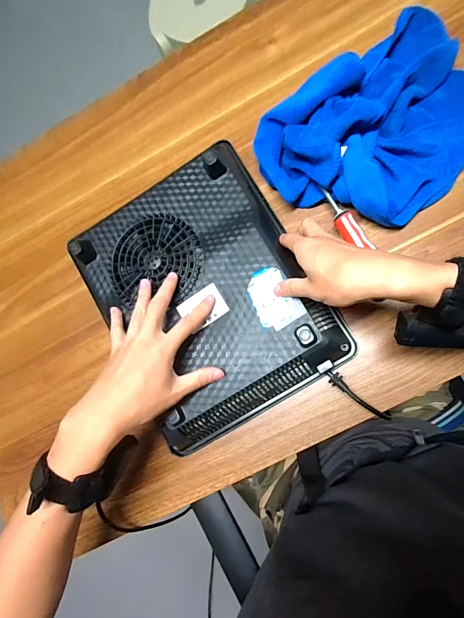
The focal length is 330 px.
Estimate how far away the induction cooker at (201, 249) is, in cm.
41.8
